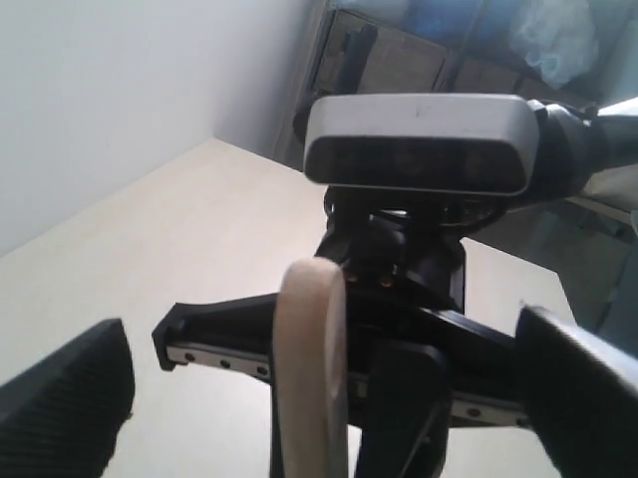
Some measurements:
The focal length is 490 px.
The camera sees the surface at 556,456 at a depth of 101 mm.
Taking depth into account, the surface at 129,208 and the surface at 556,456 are 623 mm apart.
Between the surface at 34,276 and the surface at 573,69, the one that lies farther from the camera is the surface at 573,69.
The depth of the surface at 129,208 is 646 mm.
